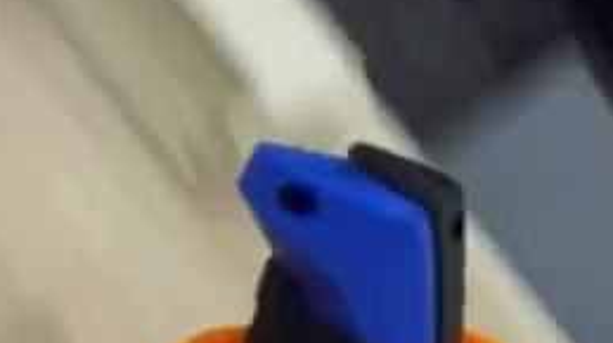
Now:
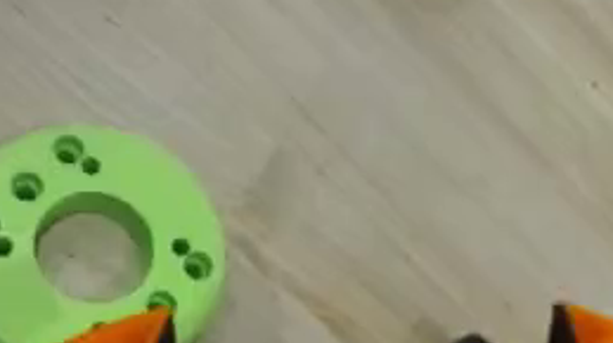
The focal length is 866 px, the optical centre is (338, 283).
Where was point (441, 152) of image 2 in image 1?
hidden
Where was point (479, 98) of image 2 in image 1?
hidden
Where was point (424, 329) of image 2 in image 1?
out of view
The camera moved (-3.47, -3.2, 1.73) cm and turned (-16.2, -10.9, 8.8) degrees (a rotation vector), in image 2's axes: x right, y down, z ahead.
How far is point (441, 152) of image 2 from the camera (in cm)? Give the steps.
In image 1: hidden, so can't triangulate
Estimated depth ~ 37.4 cm
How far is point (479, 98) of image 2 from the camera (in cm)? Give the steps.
In image 1: hidden, so can't triangulate
Estimated depth ~ 39.0 cm
